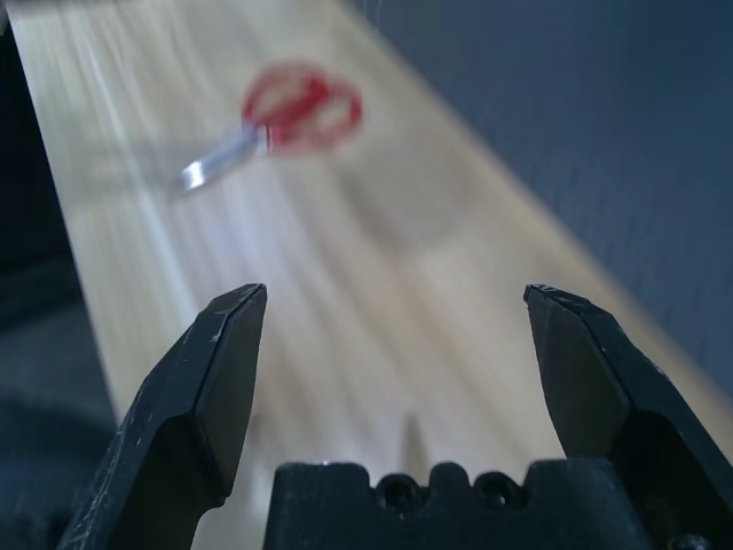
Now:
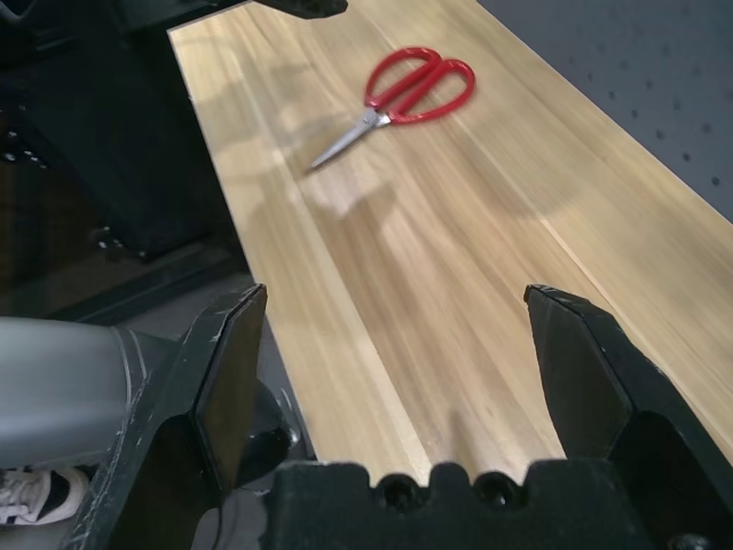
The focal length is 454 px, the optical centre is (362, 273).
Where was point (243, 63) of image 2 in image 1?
[101, 58]
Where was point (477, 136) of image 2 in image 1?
[360, 167]
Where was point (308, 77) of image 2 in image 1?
[178, 82]
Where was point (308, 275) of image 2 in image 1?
[160, 316]
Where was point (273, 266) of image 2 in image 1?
[116, 303]
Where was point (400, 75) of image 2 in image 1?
[283, 92]
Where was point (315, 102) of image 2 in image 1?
[185, 112]
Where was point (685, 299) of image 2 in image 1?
hidden
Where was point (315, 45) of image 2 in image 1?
[189, 47]
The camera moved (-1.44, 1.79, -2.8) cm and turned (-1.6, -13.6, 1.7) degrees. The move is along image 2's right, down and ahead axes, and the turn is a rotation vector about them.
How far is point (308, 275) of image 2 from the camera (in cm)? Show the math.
In image 1: (160, 316)
Lens distortion: small
Corrected for the turn = (160, 316) rotated by (1.6, 13.6, -1.7) degrees = (280, 305)
Parallax in y = 305 - 275 = 30 px
Pixels from centre = 305 - 273 = 32 px
Depth = (focal length * move down - pixels from centre * move ahead) / parallax = (454 * 1.79 - 32 * (-2.8)) / 30 = (812.66 - (-89.6)) / 30 = 902.26 / 30 = 30.1 cm
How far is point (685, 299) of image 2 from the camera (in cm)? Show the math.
In image 1: hidden, so can't triangulate
Estimated depth ≈ 25.6 cm
